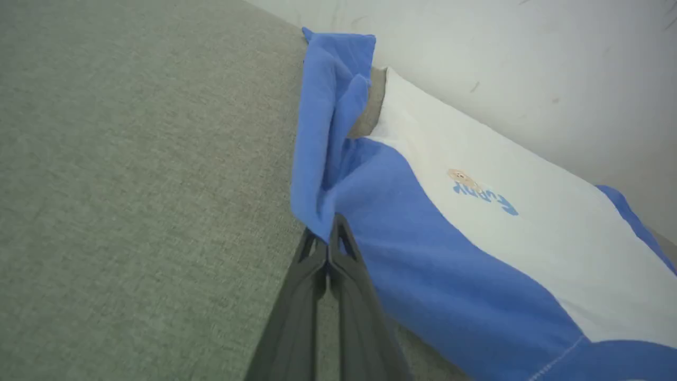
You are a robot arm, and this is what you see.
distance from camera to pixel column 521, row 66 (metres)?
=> 0.399 m
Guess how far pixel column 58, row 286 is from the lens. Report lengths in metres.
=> 0.108 m
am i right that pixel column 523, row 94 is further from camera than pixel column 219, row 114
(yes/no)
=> yes
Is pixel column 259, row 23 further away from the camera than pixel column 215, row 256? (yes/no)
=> yes
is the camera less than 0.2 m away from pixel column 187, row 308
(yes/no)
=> yes
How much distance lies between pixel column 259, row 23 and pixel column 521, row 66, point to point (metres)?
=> 0.395 m
